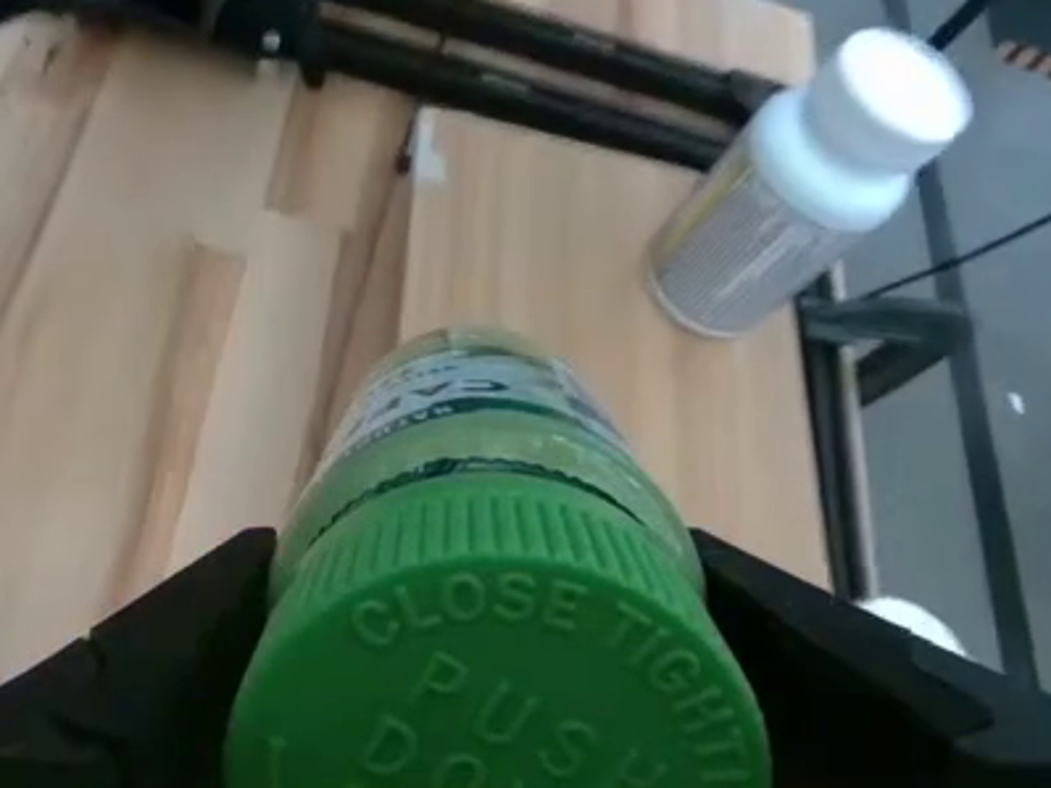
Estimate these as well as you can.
Depth reading at the shelf board?
(1) 16.0 inches
(2) 38.8 inches
(3) 24.9 inches
(4) 60.4 inches
Answer: (1)
How wide is the white bottle from the gripper's point of view?
(1) 2.4 inches
(2) 4.1 inches
(3) 6.9 inches
(4) 1.5 inches
Answer: (1)
What's the spatial distance between the green cap at (496, 699) and the white bottle at (802, 172)?
(1) 12.4 inches
(2) 26.0 inches
Answer: (1)
